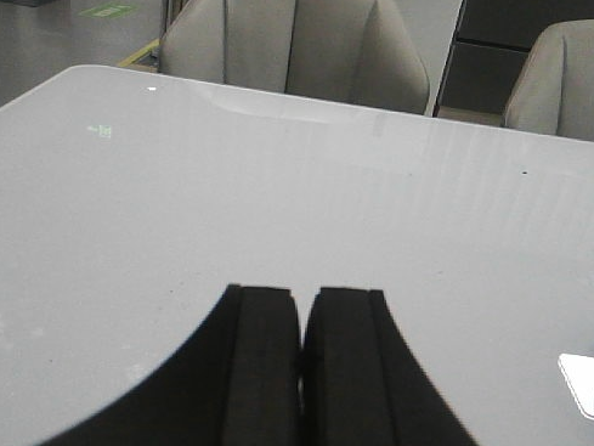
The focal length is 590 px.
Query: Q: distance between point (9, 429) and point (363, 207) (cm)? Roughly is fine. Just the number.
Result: 37
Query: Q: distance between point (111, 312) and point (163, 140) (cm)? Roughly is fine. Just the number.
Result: 31
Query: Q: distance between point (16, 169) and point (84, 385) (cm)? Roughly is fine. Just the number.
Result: 29
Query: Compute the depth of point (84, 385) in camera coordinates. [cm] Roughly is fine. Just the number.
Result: 34
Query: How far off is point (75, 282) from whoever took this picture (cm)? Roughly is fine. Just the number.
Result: 42
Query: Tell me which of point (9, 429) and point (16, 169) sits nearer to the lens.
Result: point (9, 429)
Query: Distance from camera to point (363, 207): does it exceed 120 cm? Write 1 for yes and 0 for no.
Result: 0
